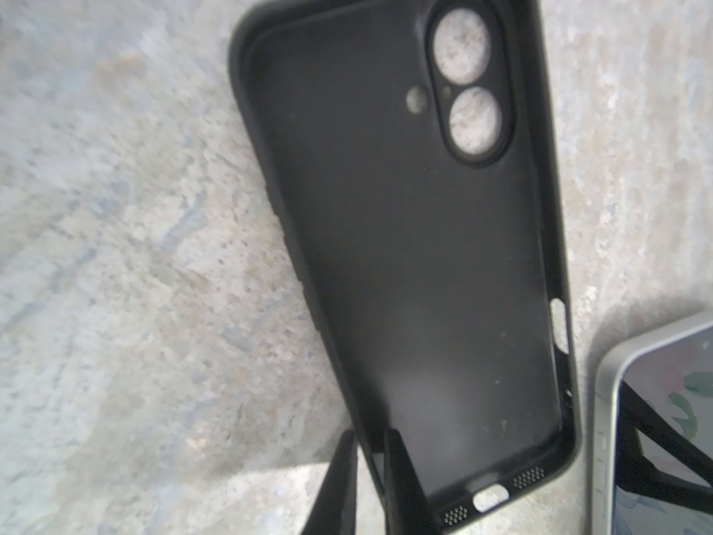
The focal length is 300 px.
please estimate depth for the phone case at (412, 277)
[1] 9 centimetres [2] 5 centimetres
1
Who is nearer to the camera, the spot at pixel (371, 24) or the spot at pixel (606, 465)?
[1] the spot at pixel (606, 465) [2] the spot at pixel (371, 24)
2
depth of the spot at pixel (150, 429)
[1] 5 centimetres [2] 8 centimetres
2
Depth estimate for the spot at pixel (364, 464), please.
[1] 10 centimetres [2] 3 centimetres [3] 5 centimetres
1
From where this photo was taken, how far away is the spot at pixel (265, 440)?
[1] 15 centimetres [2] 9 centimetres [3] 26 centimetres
2
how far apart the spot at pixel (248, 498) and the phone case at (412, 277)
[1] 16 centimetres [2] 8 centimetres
2
